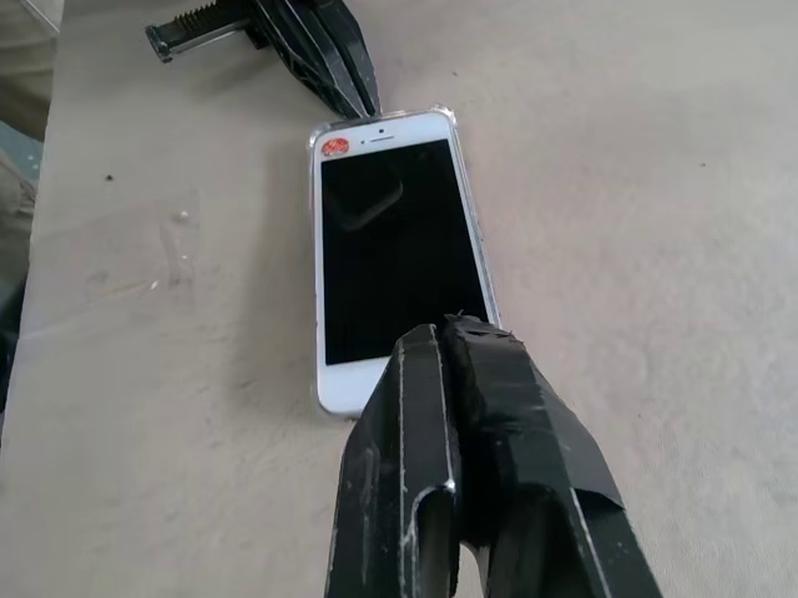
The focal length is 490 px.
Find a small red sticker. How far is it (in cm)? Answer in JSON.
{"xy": [337, 146], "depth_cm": 19.9}
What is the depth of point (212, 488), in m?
0.15
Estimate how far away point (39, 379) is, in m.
0.18
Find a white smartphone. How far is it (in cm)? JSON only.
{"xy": [422, 227], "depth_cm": 17.6}
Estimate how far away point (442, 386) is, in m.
0.07
